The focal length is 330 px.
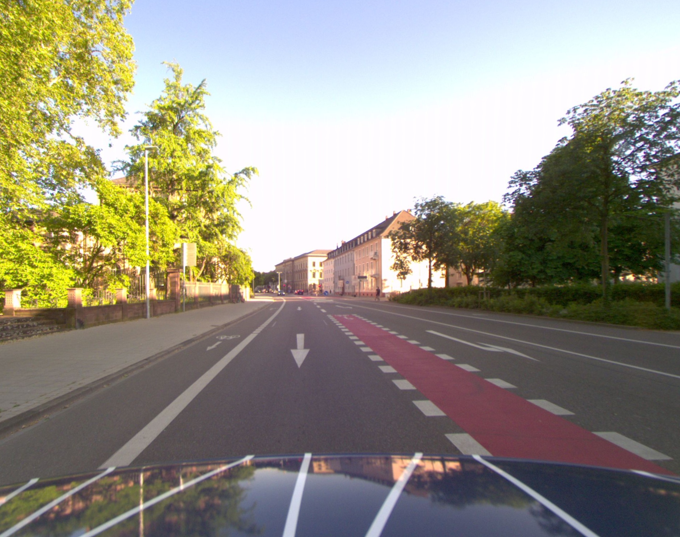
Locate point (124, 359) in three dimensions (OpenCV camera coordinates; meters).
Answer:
(-5.09, 2.13, 7.11)

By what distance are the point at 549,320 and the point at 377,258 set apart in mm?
46896

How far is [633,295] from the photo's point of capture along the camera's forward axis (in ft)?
63.9

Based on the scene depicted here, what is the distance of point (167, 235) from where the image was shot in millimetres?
16208

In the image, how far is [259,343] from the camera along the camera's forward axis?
9875mm

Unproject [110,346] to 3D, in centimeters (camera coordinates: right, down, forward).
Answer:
(-645, 219, 848)

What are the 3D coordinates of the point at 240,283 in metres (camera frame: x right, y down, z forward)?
(-12.81, 1.90, 40.52)

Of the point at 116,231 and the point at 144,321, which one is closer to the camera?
the point at 116,231

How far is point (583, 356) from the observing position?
813 cm

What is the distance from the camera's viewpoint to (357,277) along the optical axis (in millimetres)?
64220

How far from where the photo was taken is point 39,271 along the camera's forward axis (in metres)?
12.9

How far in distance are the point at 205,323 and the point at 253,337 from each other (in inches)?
196

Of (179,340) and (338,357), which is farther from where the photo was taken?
(179,340)

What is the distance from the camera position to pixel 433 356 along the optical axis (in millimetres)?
7870

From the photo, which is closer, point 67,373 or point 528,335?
point 67,373

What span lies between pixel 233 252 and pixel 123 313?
20947mm

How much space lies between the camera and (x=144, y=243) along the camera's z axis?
48.8 feet

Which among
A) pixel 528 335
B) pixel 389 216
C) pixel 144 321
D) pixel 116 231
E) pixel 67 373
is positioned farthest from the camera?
pixel 389 216

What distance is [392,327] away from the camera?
13567mm

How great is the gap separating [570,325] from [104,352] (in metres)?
17.9

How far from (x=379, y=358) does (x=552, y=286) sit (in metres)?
22.7

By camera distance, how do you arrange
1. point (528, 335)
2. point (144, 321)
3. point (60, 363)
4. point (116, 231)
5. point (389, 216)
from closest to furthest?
point (60, 363) < point (528, 335) < point (116, 231) < point (144, 321) < point (389, 216)

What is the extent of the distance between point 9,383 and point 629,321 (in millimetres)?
19100
